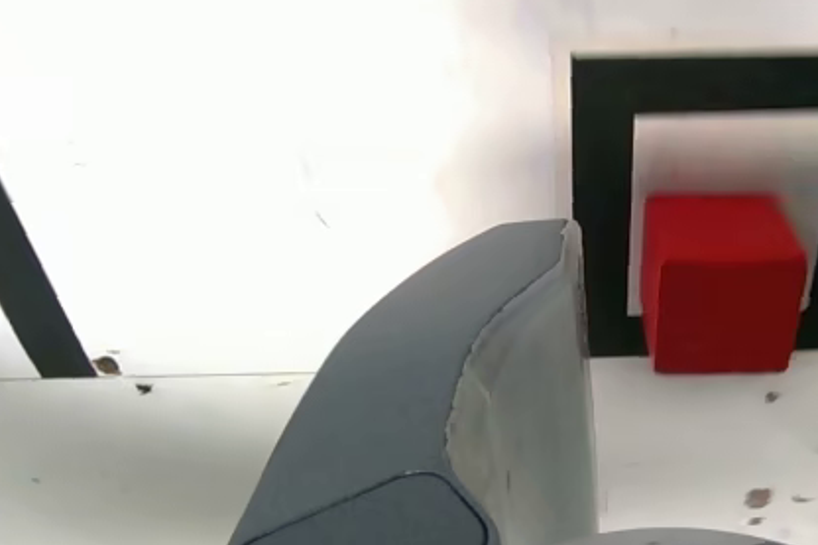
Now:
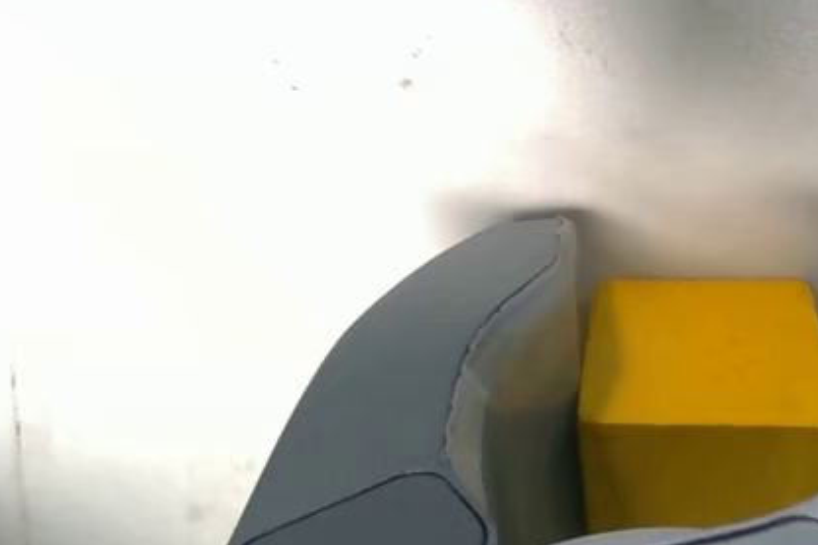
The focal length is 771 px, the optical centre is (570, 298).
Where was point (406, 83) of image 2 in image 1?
out of view
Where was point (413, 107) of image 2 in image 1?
out of view
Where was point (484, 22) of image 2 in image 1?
out of view
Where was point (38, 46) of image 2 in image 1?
out of view
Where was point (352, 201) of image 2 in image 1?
out of view
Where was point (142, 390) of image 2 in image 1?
out of view
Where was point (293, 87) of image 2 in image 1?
out of view
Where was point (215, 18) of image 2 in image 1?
out of view
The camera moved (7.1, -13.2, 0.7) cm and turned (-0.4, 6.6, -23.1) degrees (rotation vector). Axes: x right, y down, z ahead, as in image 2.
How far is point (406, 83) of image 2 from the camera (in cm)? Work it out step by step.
Match in image 1: out of view, so can't triangulate
Depth ~ 12.9 cm
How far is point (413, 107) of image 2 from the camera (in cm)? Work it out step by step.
Match in image 1: out of view, so can't triangulate
Depth ~ 13.1 cm
